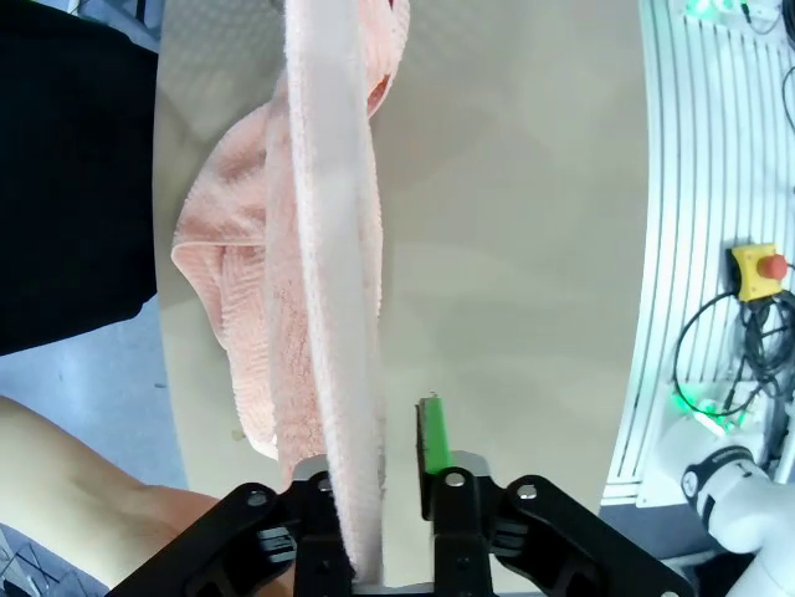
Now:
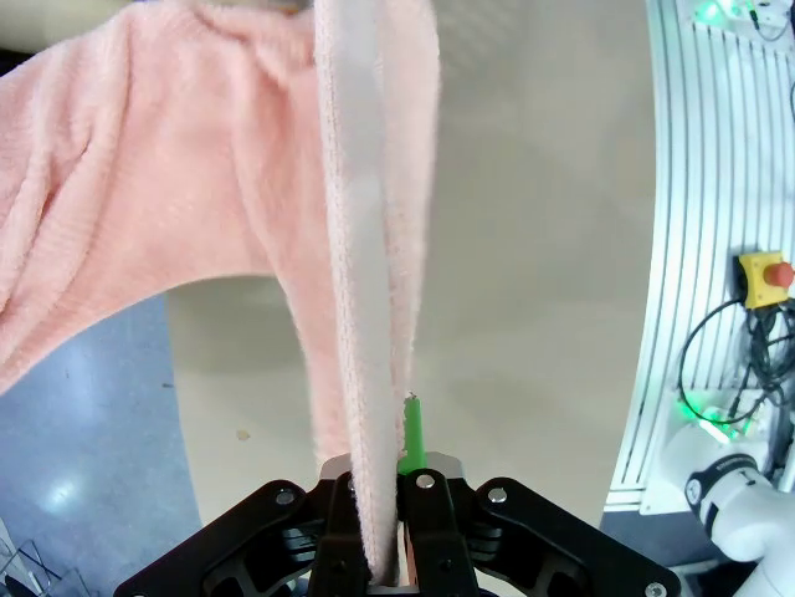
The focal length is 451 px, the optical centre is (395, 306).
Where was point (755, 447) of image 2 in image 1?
[751, 438]
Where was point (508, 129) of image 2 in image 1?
[500, 124]
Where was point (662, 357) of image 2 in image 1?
[657, 350]
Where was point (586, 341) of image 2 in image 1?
[581, 335]
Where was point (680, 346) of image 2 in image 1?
[674, 339]
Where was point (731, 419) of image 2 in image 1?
[726, 411]
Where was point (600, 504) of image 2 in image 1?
[597, 497]
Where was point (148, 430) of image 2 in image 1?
[142, 432]
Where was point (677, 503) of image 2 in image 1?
[674, 495]
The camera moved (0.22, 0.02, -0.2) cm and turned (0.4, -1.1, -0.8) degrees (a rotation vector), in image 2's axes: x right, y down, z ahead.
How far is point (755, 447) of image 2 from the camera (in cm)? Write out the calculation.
In image 1: (751, 438)
Lens distortion: too large to triangulate
Depth by eye ≈ 52.7 cm
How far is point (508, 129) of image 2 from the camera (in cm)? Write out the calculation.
In image 1: (500, 124)
Lens distortion: too large to triangulate
Depth by eye ≈ 45.2 cm
